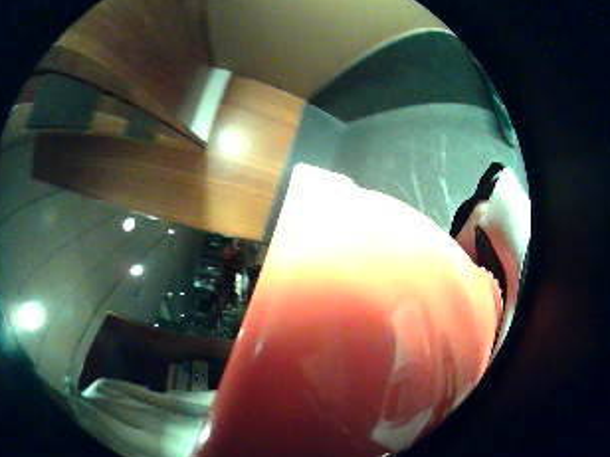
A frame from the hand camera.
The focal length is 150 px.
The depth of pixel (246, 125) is 44.7 centimeters.
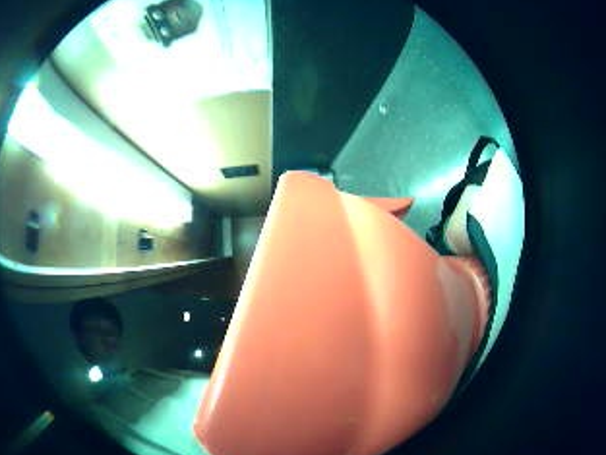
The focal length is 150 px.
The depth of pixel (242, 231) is 106.2 centimeters.
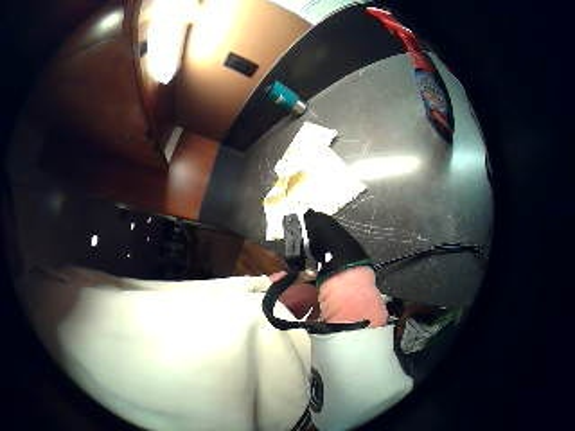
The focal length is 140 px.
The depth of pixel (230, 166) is 104.6 centimeters.
